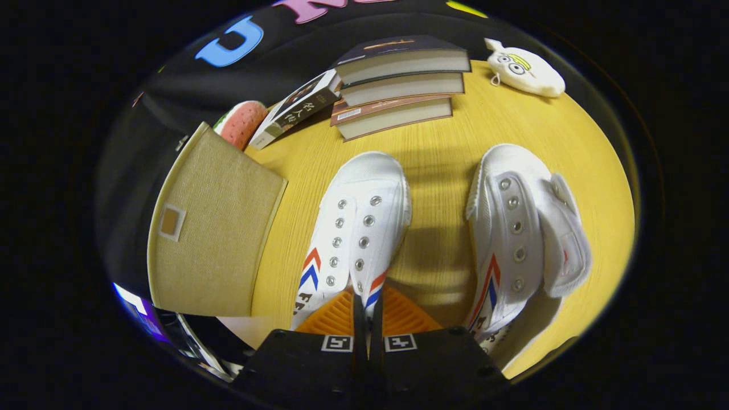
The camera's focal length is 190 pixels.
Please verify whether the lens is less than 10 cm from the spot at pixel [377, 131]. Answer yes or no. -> no
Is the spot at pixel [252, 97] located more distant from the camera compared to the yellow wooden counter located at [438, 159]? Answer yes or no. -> yes
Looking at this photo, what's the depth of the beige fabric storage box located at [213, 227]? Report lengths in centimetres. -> approx. 17.2 cm
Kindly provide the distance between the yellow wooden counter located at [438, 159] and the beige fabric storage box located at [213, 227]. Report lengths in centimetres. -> approx. 29.1 cm
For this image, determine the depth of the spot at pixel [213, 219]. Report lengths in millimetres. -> approx. 171 mm
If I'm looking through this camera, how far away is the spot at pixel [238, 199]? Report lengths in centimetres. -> approx. 20.6 cm
